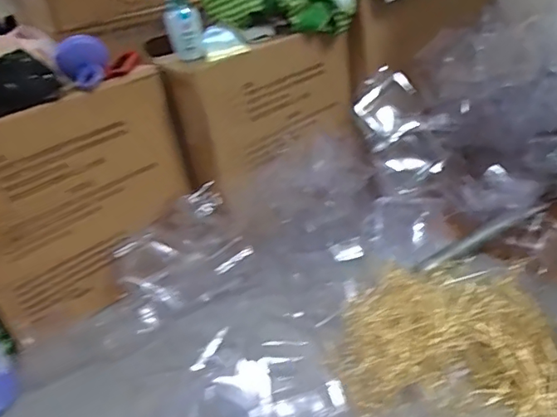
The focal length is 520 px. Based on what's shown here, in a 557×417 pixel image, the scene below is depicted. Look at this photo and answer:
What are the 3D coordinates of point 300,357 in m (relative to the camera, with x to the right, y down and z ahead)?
(0.023, 0.153, 0.530)

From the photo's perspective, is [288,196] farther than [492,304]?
Yes

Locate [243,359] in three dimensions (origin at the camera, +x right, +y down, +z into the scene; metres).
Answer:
(-0.036, 0.161, 0.555)

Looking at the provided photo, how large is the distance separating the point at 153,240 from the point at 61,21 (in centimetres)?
41.6

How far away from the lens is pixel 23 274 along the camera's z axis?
63.4cm

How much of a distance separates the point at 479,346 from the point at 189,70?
46.4 centimetres

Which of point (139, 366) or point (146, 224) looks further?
point (146, 224)

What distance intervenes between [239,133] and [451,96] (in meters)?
0.307

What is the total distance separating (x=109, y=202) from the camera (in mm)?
672

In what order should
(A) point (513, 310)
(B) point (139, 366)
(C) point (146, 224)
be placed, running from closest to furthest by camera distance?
(A) point (513, 310) < (B) point (139, 366) < (C) point (146, 224)

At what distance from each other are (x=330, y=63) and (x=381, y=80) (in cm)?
8.5

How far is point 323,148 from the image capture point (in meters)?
0.728

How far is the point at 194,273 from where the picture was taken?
683mm

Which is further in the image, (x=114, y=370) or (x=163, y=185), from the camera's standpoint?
(x=163, y=185)

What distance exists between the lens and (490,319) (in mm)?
473

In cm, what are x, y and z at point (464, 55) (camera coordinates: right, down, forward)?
(28.7, -23.5, 77.3)

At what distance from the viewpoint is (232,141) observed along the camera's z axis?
2.379 ft

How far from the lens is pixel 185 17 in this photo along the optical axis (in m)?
0.662

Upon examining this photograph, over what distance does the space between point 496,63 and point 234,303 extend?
0.528m

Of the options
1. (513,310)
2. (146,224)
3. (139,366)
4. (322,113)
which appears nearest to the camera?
(513,310)

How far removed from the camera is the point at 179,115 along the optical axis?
0.689 meters

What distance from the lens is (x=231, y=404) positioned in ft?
1.693

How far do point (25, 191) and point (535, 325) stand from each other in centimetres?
55.3
